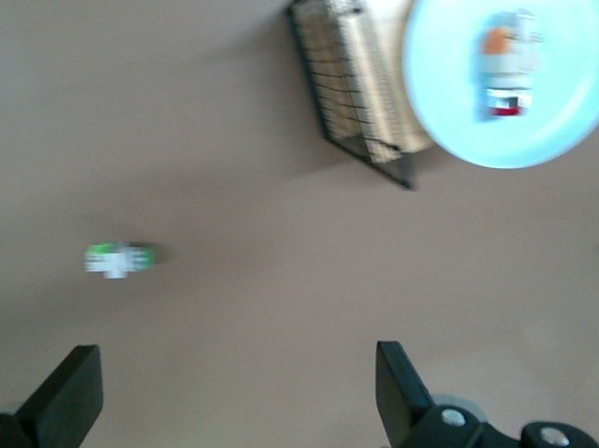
| tool-frame move to the button @ (x=508, y=66) | right by 7.4 inches, then up by 5.1 inches, then forward by 7.8 inches |
| offset from gripper axis to the plate @ (x=449, y=66) | right by 6.0 inches, then up by 5.2 inches |
| the plate @ (x=449, y=66) z-depth | 14.7 inches |
